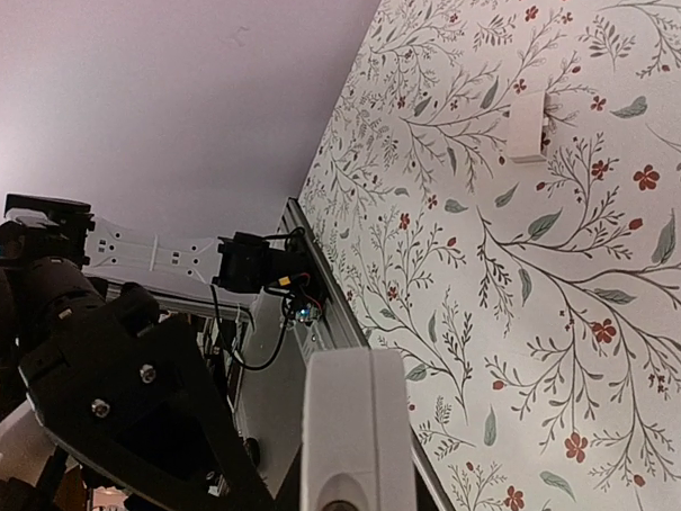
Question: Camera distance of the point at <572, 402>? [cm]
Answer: 19.7 cm

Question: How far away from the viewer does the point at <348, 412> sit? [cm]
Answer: 6.2 cm

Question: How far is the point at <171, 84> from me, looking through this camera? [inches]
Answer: 23.8 in

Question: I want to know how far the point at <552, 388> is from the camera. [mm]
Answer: 213 mm

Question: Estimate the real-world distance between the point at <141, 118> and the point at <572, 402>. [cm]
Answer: 75.1 cm

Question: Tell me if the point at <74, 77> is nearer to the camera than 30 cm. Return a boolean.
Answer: False

